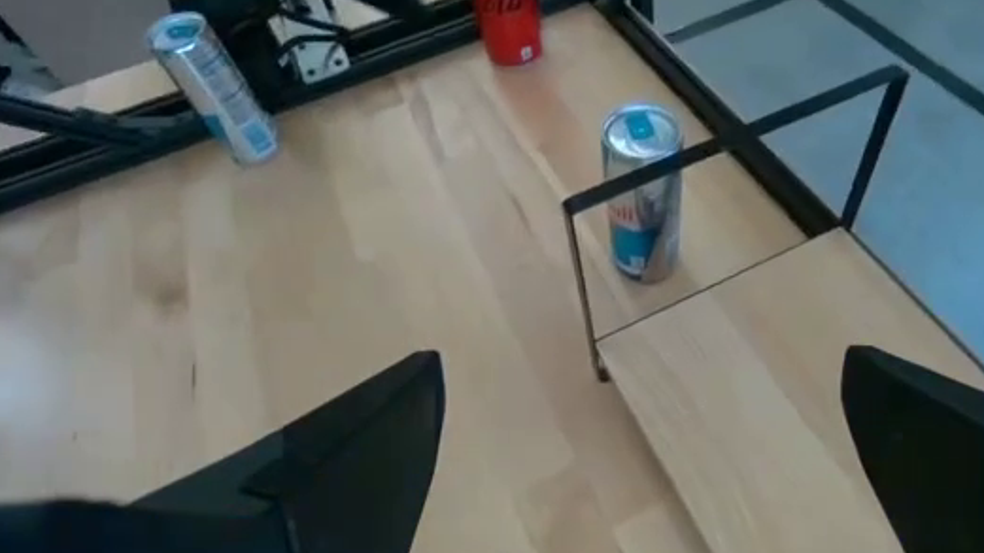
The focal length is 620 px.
Q1. Which side of centre, left or right, is the only one the part of the small light-wood shelf board at pixel (726, 363) is absent from?
A1. left

Q2. To slide the small light-wood shelf board at pixel (726, 363) away from the centre of the photo, which side of it should you push on, right or left?
A2. left

